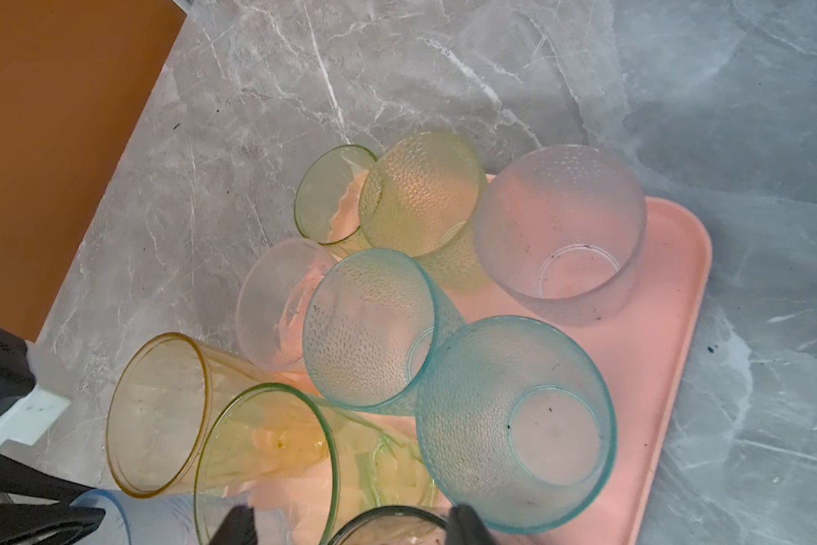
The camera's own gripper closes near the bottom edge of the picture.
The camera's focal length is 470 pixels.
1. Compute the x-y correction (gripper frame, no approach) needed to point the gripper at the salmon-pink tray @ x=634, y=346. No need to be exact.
Right: 16 cm, then down: 7 cm.
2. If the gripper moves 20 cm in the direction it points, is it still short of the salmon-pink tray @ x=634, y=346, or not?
No.
